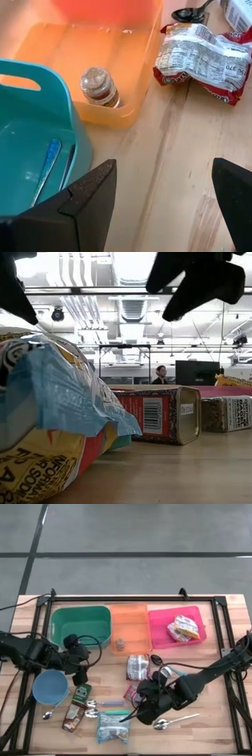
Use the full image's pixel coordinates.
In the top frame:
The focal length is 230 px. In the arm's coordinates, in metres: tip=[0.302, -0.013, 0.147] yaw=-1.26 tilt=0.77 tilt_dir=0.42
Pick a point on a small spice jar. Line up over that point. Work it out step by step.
Small spice jar: at (98, 86)
Spot straight below the gripper: (169, 202)
Gap right in the image ≈ -0.076 m
Gap up in the image ≈ 0.125 m
Image right, in the arm's axes = (cos(yaw), sin(yaw)) = (cos(-1.26), sin(-1.26)) = (0.306, -0.952)
Image up, in the arm's axes = (-sin(yaw), cos(yaw)) = (0.952, 0.306)
Move = gap right * image right + gap up * image up = -0.076 * (0.306, -0.952) + 0.125 * (0.952, 0.306) = (0.096, 0.111) m
Goal = tip + move = (0.302, -0.013) + (0.096, 0.111) = (0.398, 0.098) m
Length of the move = sqrt(0.096^2 + 0.111^2) = 0.147 m
Already lined up (within 0.02 m)? 0.147 >= 0.02, so no
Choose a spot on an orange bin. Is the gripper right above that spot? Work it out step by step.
Orange bin: at (87, 49)
Spot straight below the gripper: (169, 202)
Gap right in the image ≈ -0.122 m
Gap up in the image ≈ 0.238 m
Image right, in the arm's axes = (cos(yaw), sin(yaw)) = (cos(-1.26), sin(-1.26)) = (0.306, -0.952)
Image up, in the arm's axes = (-sin(yaw), cos(yaw)) = (0.952, 0.306)
Move = gap right * image right + gap up * image up = -0.122 * (0.306, -0.952) + 0.238 * (0.952, 0.306) = (0.189, 0.189) m
Goal = tip + move = (0.302, -0.013) + (0.189, 0.189) = (0.491, 0.176) m
Length of the move = sqrt(0.189^2 + 0.189^2) = 0.267 m
Lined up (within 0.02 m)? 0.267 >= 0.02, so no
